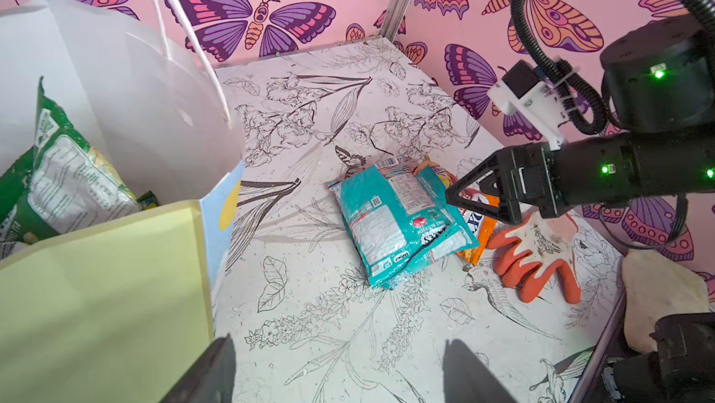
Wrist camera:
How far forward, along the gripper's axis, is the green packet located at (63, 190) from the tips of the jaws? -> Roughly 10.2 centimeters
The gripper needs to line up with the teal snack packet located at (395, 222); what side-to-side move does that take? -> Right 8.2 centimeters
side-to-side offset of the green packet located at (63, 190) from fingertips -> Left 15.5 centimeters
How far does the hand have to reach forward to get level with the teal snack packet located at (395, 222)? -> Roughly 29.6 centimeters
